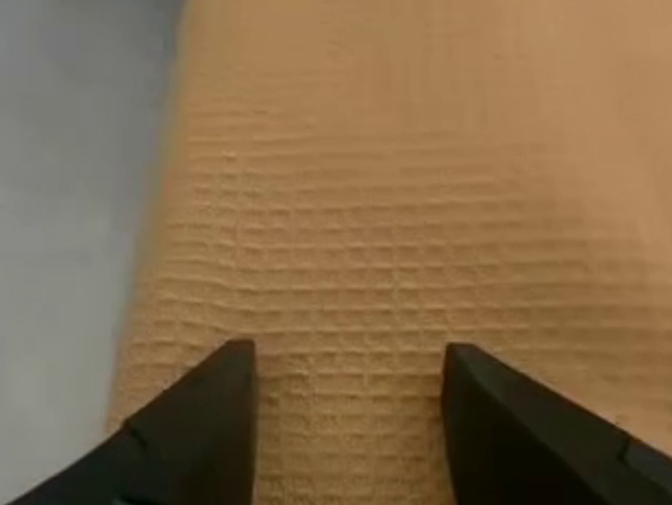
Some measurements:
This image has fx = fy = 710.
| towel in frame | Yes. |
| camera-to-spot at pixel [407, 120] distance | 0.15 m. |
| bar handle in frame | No. |
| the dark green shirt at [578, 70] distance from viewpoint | Not in the image. |
